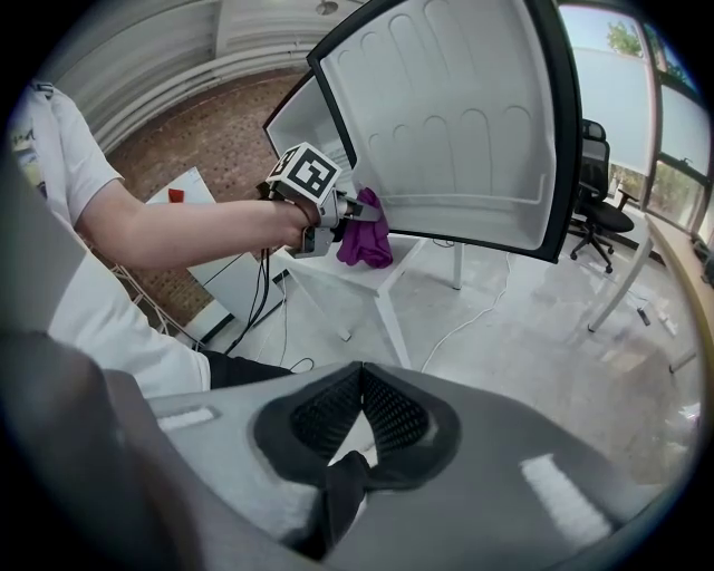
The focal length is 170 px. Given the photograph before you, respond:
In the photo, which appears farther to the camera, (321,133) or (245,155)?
(245,155)

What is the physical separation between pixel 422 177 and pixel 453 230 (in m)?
0.096

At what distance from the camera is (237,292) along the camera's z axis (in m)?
1.183

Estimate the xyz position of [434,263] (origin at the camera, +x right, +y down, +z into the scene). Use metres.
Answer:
(0.528, -0.134, 1.167)

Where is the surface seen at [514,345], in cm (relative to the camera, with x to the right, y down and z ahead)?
(73.5, 30.3, 61.7)

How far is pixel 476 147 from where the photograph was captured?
151 mm

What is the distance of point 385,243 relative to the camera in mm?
330

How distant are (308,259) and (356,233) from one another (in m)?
0.213

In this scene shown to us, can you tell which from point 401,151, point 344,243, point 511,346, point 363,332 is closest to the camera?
point 401,151

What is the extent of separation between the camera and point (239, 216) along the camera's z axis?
7.40 inches

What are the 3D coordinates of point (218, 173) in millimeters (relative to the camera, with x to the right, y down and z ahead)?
(-1410, -1069, 1183)

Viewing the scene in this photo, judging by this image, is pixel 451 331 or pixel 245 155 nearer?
pixel 451 331

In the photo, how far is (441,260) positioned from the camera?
1.170 metres

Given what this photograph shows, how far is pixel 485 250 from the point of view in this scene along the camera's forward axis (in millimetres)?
1083

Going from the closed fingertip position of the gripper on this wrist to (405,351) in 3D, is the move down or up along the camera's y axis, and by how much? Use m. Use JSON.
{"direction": "down", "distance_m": 0.166}

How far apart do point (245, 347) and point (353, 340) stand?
993 mm

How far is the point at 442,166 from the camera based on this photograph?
0.199m

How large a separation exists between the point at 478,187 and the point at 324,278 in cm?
37.1

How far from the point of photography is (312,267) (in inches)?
16.99

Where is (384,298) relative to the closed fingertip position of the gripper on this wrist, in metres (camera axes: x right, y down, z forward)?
(0.050, -0.022, 0.211)

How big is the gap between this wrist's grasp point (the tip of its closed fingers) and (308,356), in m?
1.029

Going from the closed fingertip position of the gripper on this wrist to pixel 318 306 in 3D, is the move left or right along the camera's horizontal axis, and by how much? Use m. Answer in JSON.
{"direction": "left", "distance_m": 0.205}

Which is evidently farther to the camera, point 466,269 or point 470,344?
point 466,269

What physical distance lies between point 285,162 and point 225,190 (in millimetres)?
1814

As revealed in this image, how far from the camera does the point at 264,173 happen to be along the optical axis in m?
1.473

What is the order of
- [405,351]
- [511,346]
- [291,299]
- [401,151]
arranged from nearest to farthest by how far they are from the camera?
[401,151] < [405,351] < [511,346] < [291,299]

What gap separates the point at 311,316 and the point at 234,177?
159.1 centimetres
